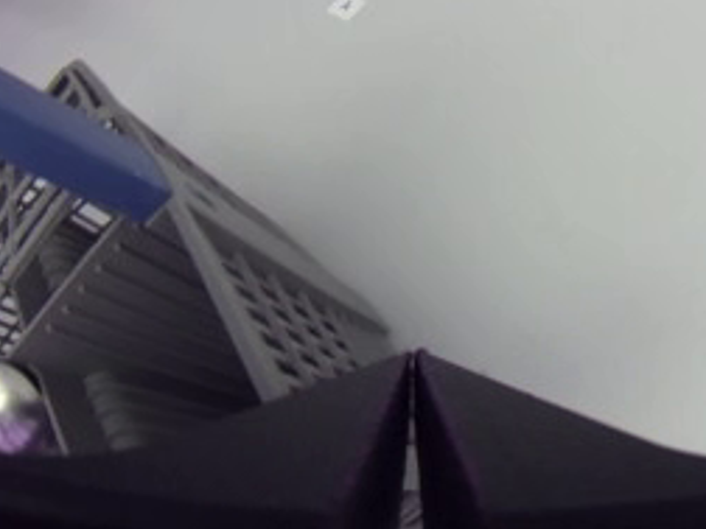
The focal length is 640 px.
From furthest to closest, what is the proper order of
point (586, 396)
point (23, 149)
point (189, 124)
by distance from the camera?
point (189, 124), point (586, 396), point (23, 149)

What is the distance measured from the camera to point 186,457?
58 millimetres

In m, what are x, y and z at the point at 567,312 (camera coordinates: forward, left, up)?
(0.203, -0.071, -0.017)

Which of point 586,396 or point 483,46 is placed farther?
point 483,46

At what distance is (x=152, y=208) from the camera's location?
134 mm

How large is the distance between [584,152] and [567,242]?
35 millimetres

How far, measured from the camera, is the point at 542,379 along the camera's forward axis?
0.20 metres

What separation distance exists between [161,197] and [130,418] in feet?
0.20

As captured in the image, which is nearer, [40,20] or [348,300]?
[348,300]

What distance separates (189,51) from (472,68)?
7.21 inches

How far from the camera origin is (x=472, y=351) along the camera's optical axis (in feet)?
0.70

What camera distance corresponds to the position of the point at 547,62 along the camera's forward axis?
238mm

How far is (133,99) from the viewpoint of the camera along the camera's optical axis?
0.36 m

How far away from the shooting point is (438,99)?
0.843 ft

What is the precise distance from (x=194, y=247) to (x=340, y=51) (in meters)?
0.19

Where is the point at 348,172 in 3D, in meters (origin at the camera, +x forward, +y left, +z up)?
(0.266, 0.002, 0.039)

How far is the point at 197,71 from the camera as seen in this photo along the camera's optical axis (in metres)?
0.34

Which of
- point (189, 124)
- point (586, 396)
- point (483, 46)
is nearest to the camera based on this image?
point (586, 396)

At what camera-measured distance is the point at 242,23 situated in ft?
1.11

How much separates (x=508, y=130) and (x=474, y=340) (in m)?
0.08

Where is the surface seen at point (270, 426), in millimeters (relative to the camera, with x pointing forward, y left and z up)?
(70, 10, -18)

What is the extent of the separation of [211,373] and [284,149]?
0.14 m

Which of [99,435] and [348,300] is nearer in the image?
[99,435]
